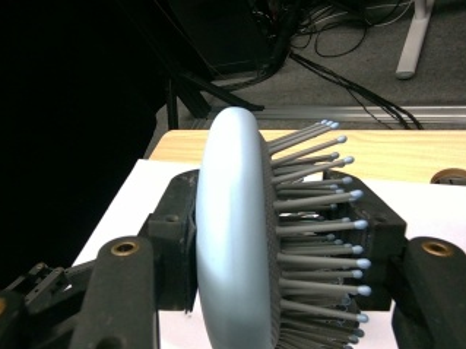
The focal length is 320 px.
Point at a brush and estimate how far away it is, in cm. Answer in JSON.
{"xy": [281, 270], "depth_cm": 8.2}
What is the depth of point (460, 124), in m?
1.077
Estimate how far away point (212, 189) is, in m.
0.074
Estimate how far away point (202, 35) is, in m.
1.630
